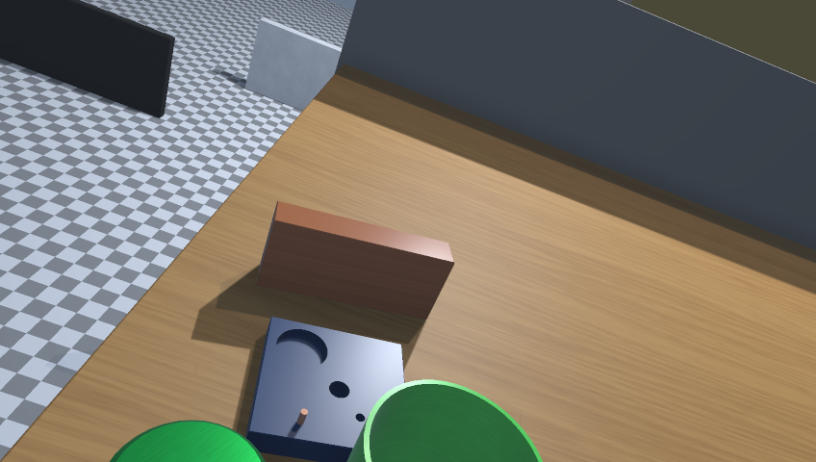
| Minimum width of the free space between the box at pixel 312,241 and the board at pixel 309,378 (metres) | 0.053 |
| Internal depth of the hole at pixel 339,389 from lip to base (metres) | 0.010 |
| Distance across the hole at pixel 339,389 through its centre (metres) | 0.015 |
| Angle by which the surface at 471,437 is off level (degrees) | 89 |
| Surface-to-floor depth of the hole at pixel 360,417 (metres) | 0.005 |
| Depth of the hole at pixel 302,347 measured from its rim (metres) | 0.007 |
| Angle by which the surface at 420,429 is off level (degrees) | 89 |
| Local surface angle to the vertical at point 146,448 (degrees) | 90 |
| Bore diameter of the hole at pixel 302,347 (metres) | 0.038 |
